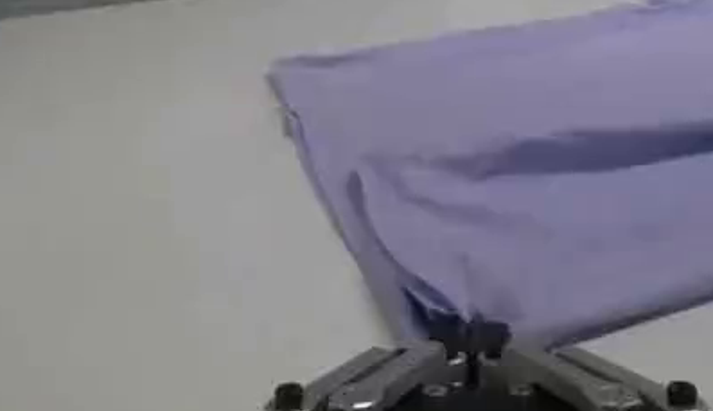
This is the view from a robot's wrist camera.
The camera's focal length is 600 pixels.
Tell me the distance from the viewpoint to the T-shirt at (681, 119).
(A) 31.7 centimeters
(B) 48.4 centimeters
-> A
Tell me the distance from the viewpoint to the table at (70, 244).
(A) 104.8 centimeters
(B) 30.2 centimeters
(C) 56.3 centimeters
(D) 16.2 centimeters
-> B
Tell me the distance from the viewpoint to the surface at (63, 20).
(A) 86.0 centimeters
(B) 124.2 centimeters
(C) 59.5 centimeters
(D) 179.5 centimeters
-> C
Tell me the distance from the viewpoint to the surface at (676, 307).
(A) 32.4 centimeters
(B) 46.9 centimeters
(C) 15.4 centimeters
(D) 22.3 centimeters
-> D
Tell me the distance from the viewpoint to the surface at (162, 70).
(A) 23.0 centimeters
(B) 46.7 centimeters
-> B
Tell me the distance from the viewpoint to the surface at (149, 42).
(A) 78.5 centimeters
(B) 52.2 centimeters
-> B
